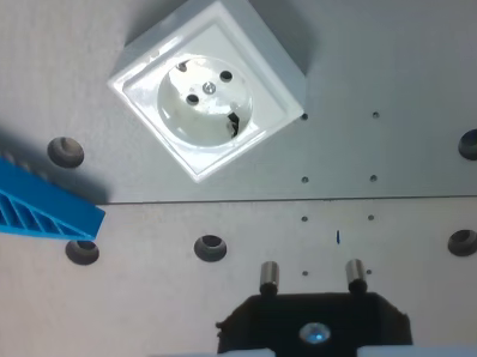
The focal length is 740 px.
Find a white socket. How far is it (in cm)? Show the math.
Pixel: (209, 80)
Edges: (149, 128), (273, 36)
Apparent size = √((273 − 149)² + (128 − 36)²) = 154 px
Physical size ≈ 7.0 cm
Depth = focal length × physical size ÷ apparent size = 740 × 7.0 ÷ 154 = 33.6 cm
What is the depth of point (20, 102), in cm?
35.9
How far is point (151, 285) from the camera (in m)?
0.413
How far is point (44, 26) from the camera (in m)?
0.342
